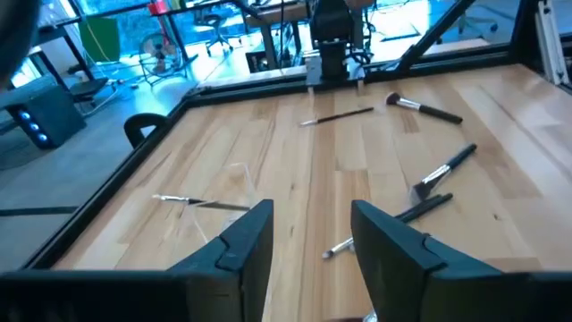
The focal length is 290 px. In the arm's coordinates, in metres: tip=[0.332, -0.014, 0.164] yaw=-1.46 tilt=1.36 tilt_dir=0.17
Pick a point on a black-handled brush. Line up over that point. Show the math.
Black-handled brush: at (422, 189)
Spot straight below the gripper: below the picture
Offset right in the picture ≈ 0.109 m
Offset up in the picture ≈ 0.185 m
Picture right, in the arm's axes = (cos(yaw), sin(yaw)) = (cos(-1.46), sin(-1.46)) = (0.111, -0.994)
Picture up, in the arm's axes = (-sin(yaw), cos(yaw)) = (0.994, 0.111)
Move = offset right × picture right + offset up × picture up = 0.109 × (0.111, -0.994) + 0.185 × (0.994, 0.111) = (0.196, -0.088) m
Goal = tip + move = (0.332, -0.014) + (0.196, -0.088) = (0.528, -0.102) m
Distance to move = √(0.196² + (-0.088)²) = 0.215 m
Already lined up (within 0.02 m)? 0.215 ≥ 0.02, so no
